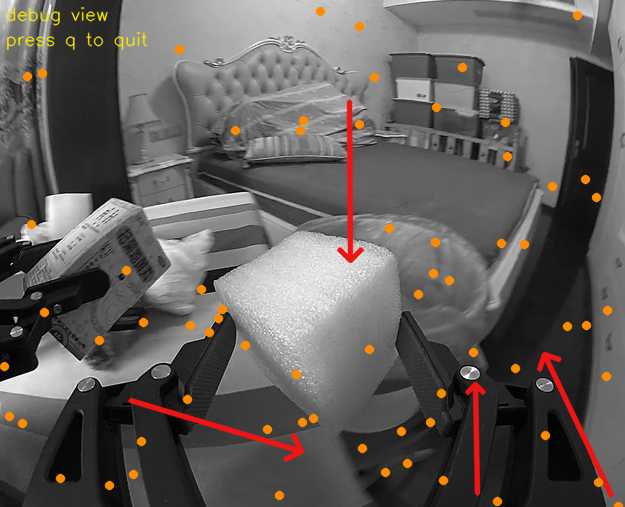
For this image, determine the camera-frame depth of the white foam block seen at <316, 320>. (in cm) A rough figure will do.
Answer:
8
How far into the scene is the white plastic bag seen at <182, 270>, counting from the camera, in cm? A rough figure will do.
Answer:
25
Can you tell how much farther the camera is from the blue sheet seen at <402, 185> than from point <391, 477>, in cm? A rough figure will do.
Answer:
49
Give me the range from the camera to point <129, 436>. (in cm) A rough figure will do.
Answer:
13
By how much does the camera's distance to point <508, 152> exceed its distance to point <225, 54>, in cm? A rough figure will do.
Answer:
49
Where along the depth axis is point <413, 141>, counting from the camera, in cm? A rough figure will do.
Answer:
308
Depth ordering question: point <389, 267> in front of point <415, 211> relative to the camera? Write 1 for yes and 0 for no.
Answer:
1
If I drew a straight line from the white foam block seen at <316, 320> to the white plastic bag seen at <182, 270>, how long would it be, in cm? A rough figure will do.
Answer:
22
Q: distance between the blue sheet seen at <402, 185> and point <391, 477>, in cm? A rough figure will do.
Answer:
105
